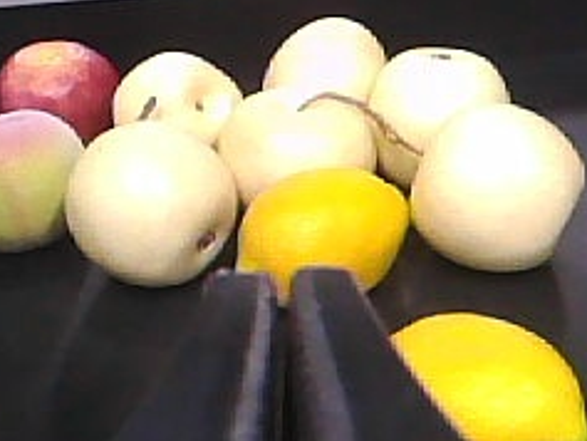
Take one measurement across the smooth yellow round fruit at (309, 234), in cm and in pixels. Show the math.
True size ≈ 8.0 cm
Edge pixels: (239, 234), (404, 234)
Apparent size = 404 − 239 = 165 px
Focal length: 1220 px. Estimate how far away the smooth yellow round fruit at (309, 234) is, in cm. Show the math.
Depth = focal length × true size / apparent size = 1220 × 8.0 / 165 = 59.2 cm
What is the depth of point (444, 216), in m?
0.587
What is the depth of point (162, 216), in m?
0.593
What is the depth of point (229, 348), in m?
0.098
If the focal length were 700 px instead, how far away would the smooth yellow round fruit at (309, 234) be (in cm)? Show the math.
Depth = focal length × true size / apparent size = 700 × 8.0 / 165 = 33.9 cm
